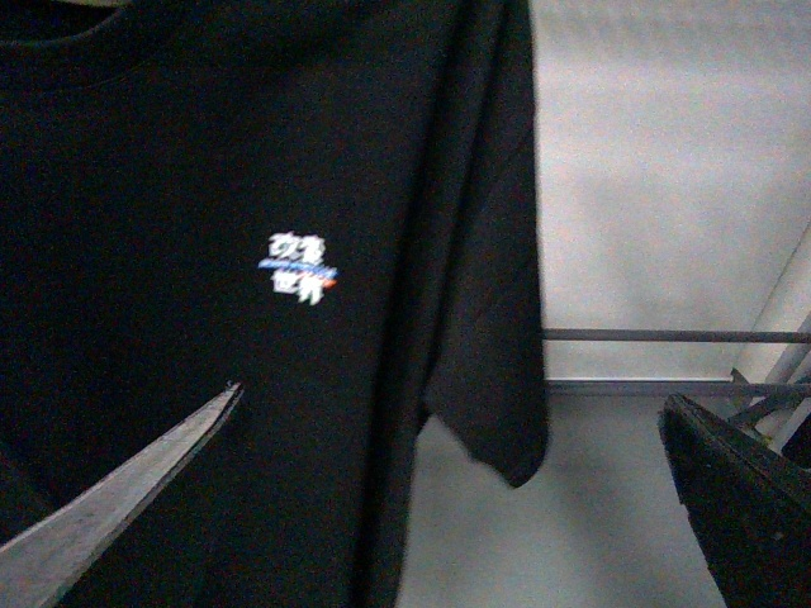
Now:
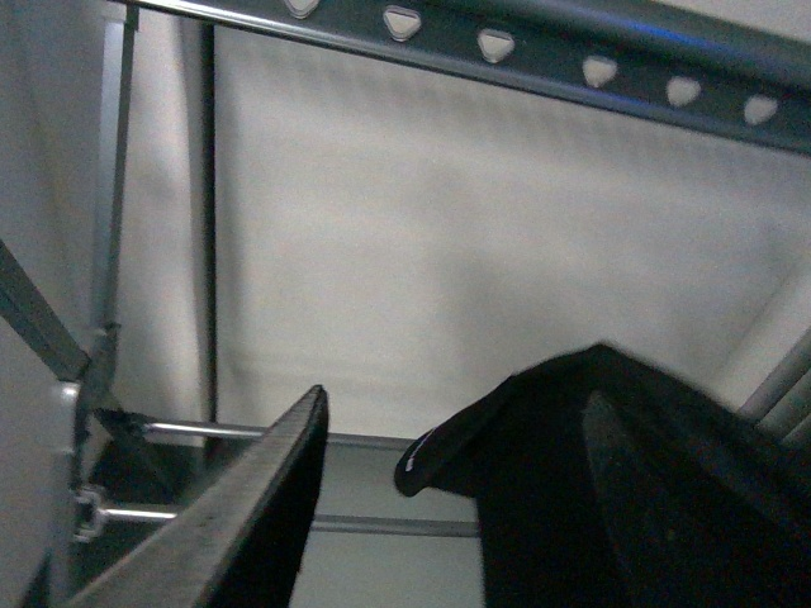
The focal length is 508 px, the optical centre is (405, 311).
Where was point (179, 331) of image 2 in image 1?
hidden
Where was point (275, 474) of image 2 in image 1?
on the gripper
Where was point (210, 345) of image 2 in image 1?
hidden
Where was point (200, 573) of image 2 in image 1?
on the gripper
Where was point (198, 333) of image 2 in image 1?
hidden
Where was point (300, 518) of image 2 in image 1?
on the gripper
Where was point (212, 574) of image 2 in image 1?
on the gripper
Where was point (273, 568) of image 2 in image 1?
on the gripper
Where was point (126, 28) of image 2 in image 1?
out of view
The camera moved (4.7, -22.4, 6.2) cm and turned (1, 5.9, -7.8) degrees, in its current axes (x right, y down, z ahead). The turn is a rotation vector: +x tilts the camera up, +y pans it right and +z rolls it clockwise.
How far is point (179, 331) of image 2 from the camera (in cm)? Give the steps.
Match in image 1: hidden, so can't triangulate
Depth by eye ≈ 101.9 cm
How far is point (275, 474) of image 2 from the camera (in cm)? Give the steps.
Match in image 1: it moves with the camera, so can't triangulate
Depth by eye ≈ 7.1 cm
